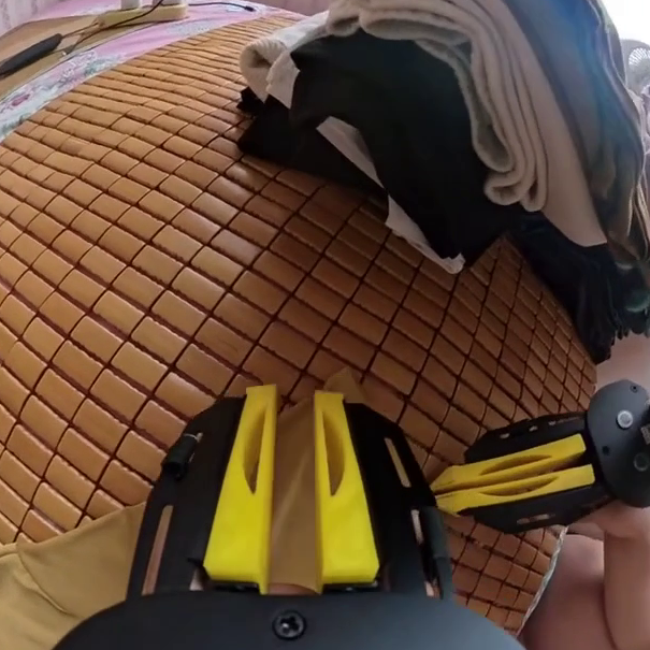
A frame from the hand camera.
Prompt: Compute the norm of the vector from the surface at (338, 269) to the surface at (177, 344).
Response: 0.142 meters

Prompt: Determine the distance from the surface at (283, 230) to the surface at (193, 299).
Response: 0.097 meters

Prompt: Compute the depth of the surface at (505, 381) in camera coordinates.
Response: 0.274 meters

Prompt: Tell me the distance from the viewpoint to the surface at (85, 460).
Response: 0.148 meters

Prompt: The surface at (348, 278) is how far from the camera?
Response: 0.257 meters

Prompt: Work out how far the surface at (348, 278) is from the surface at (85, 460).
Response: 0.244 meters

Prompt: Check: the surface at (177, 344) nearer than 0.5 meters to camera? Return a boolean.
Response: True

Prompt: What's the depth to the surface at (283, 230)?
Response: 0.257 meters

